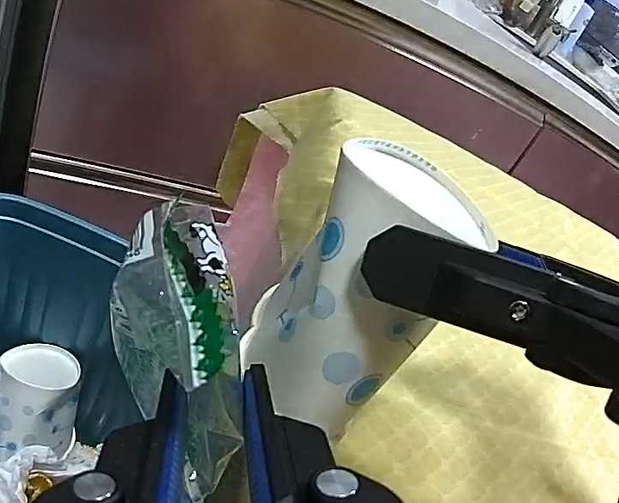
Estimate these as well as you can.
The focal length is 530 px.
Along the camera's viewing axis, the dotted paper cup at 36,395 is 27.1 cm out.
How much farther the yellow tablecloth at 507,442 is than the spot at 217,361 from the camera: 13.2 cm.
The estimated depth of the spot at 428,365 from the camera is 24.8 cm.
